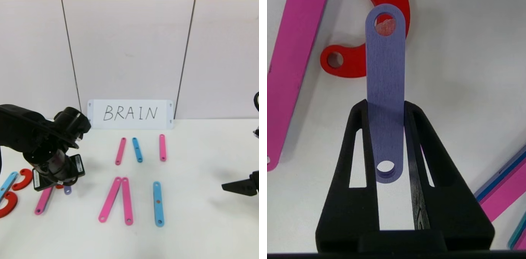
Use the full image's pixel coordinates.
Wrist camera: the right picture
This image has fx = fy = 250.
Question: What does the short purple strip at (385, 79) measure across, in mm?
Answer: From the image, the width of the short purple strip at (385, 79) is estimated at 18mm.

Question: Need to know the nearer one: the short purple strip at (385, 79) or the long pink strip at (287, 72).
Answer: Of the short purple strip at (385, 79) and the long pink strip at (287, 72), the camera is closer to the short purple strip.

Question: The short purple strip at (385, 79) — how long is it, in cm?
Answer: End to end, the short purple strip at (385, 79) spans about 8.9cm.

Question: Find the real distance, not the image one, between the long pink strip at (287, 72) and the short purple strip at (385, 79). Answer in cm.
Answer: The long pink strip at (287, 72) and the short purple strip at (385, 79) sit about 6.3cm from each other.

